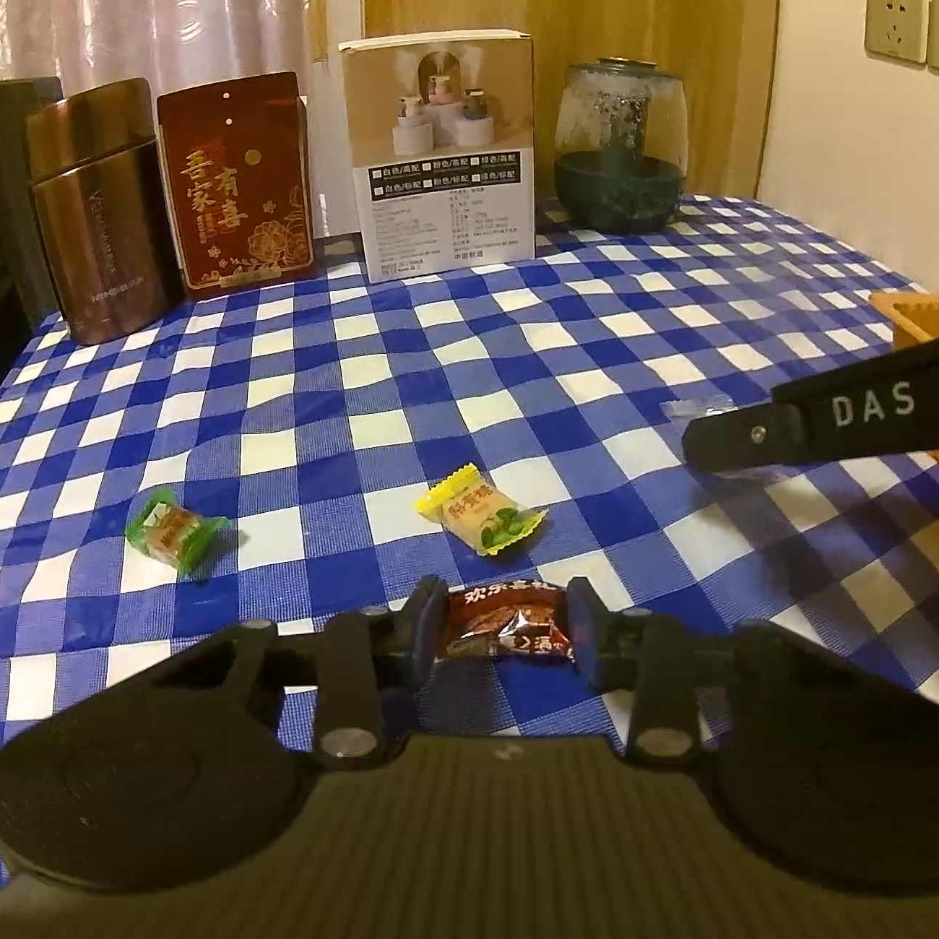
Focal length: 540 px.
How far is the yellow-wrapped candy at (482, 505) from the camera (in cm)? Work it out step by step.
Actual size ≈ 2.5 cm
Opposite edges: (460, 539), (495, 486)
Apparent size = sqrt((495 - 460)^2 + (539 - 486)^2) = 64 px
Depth = focal length * actual size / apparent size = 540 * 2.5 / 64 = 21.1 cm
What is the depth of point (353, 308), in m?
0.347
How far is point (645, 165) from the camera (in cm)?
41.5
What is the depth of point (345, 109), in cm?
29.7
